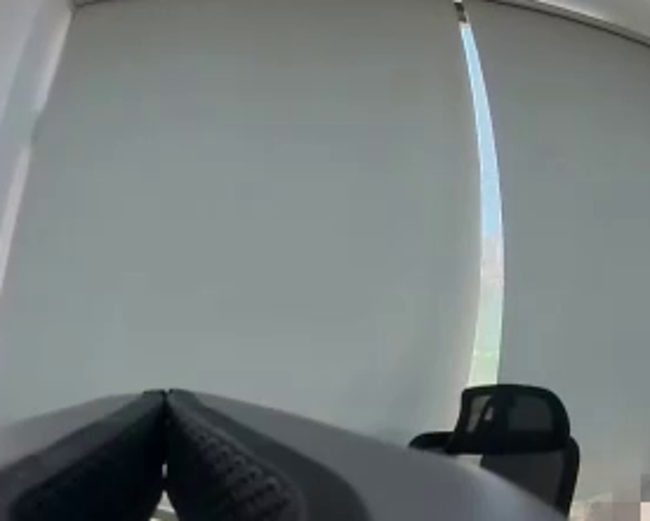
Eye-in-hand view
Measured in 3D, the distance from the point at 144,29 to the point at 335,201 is 1116 mm.
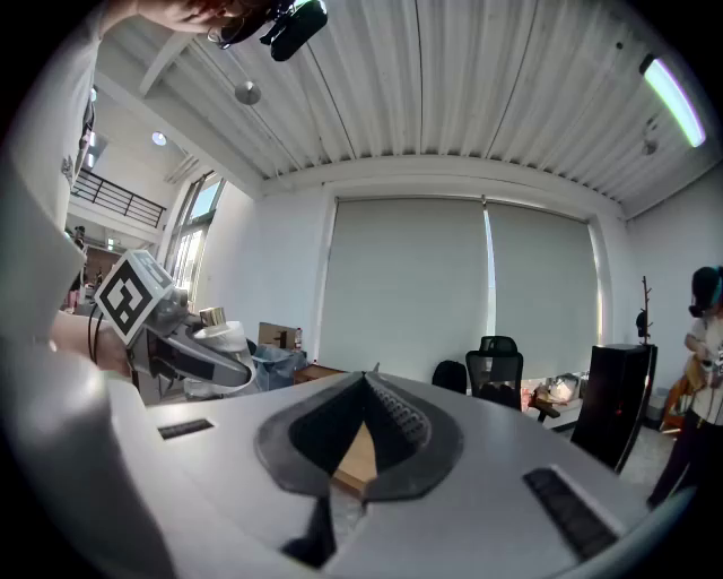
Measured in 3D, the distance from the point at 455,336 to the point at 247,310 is 2449 mm.
